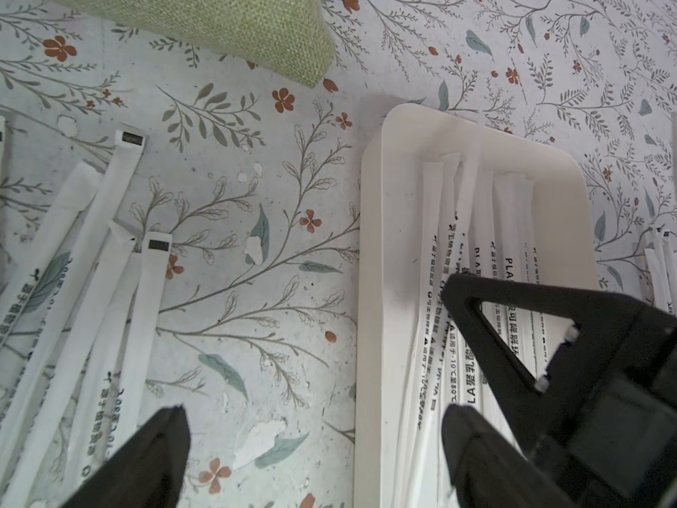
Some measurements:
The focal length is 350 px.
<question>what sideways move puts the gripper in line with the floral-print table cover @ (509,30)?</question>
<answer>right by 18.2 cm</answer>
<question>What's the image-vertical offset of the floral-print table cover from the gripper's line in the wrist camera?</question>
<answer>up by 9.2 cm</answer>
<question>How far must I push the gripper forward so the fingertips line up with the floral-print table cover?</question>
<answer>approximately 33.1 cm</answer>
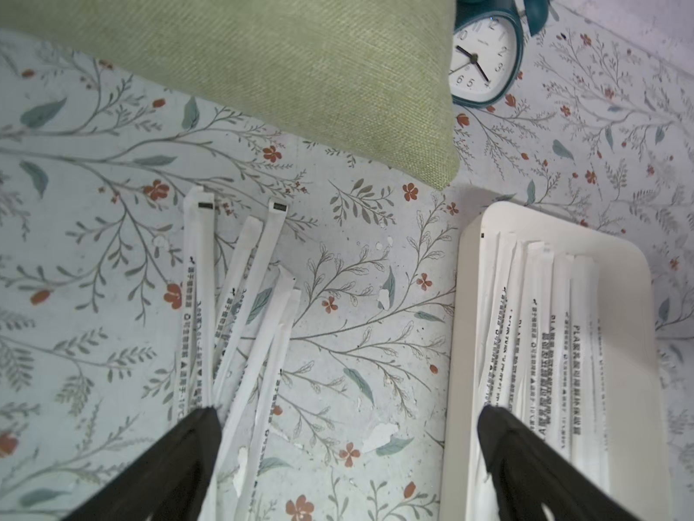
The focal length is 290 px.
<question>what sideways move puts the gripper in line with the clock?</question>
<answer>right by 11.5 cm</answer>
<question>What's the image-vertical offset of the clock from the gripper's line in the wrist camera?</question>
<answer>up by 13.3 cm</answer>
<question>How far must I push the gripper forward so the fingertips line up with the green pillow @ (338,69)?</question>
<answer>approximately 12.9 cm</answer>
